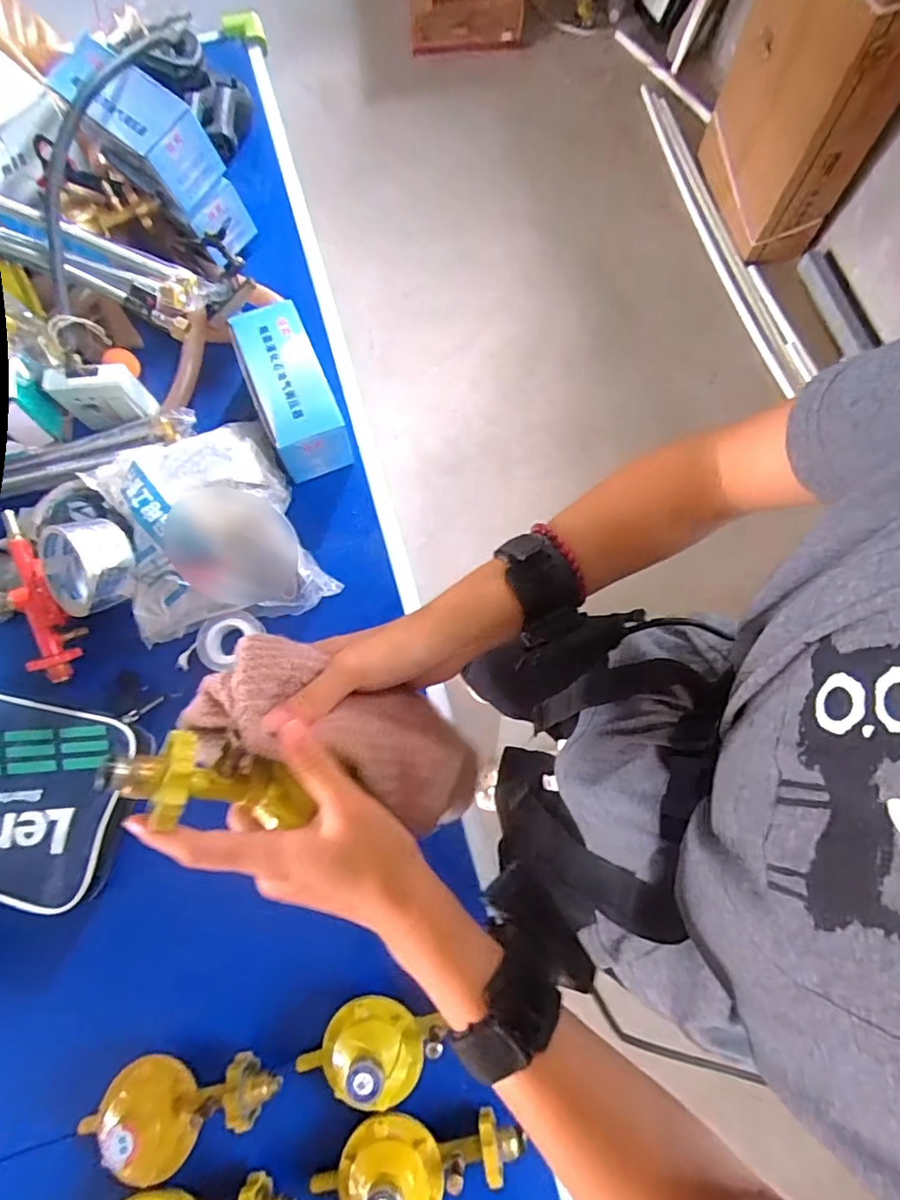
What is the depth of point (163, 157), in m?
0.635
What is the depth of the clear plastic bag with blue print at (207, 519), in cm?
58.0
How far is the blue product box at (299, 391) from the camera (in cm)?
63.1
